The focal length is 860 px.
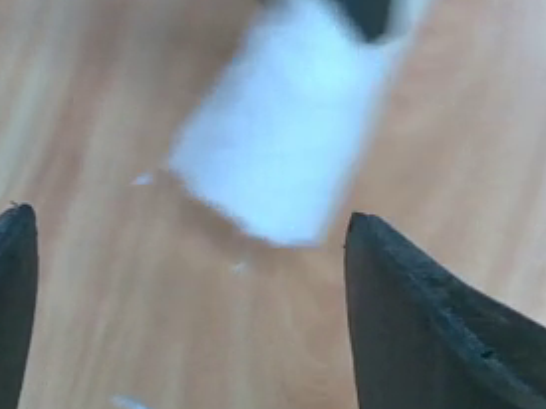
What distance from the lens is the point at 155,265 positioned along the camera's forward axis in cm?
26.5

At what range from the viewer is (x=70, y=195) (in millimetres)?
269

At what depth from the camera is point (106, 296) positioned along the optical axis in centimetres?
26.7

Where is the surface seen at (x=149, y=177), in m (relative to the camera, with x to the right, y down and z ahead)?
(-0.039, -0.009, 0.265)

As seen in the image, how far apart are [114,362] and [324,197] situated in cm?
9.2

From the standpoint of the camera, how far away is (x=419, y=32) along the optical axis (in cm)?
25.3

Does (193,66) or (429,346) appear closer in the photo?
(429,346)

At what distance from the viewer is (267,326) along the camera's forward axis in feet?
0.85

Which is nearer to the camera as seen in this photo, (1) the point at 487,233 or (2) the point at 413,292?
(2) the point at 413,292

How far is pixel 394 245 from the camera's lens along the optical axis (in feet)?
0.42

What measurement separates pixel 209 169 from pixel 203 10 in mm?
64

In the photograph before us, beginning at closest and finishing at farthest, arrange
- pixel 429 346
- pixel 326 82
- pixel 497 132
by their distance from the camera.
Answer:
pixel 429 346 → pixel 326 82 → pixel 497 132

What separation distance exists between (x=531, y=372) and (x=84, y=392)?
203mm

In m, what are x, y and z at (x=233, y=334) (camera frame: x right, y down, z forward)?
(-0.013, 0.038, 0.261)

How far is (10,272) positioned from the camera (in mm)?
120

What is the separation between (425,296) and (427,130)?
0.494 ft

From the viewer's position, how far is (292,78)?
0.688 feet

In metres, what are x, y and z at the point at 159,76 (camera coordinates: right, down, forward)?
(-0.036, -0.040, 0.265)

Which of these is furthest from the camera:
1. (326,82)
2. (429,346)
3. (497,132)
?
(497,132)

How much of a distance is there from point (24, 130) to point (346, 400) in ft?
0.42

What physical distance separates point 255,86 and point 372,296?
0.10 meters

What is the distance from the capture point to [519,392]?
3.19 inches

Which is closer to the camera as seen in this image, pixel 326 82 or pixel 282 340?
pixel 326 82
